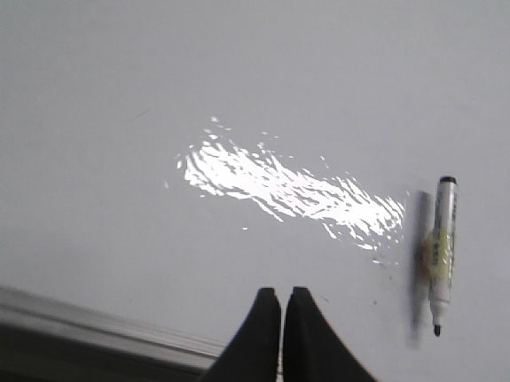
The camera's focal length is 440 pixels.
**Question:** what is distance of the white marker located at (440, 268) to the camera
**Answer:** 13.1 in.

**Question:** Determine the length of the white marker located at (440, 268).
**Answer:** 4.9 in.

